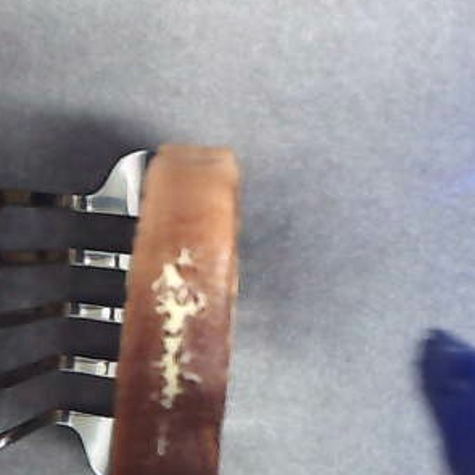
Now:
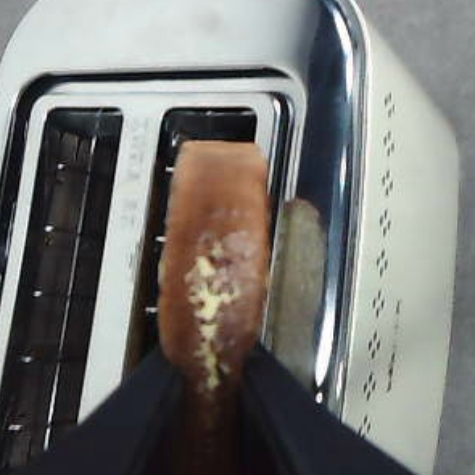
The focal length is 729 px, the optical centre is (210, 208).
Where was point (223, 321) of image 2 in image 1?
moved
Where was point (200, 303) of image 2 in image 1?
moved
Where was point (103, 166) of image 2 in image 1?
out of view
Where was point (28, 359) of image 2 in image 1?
out of view
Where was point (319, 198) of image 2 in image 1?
out of view
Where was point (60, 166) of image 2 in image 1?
out of view
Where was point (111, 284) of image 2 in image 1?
out of view
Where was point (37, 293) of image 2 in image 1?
out of view
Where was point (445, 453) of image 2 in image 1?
out of view
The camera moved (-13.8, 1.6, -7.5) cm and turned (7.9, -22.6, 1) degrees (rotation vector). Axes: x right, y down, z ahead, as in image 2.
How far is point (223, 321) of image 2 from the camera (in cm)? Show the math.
In image 1: it moved, so can't triangulate
Estimated depth: about 11.1 cm
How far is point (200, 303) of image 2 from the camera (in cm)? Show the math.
In image 1: it moved, so can't triangulate
Estimated depth: about 11.1 cm
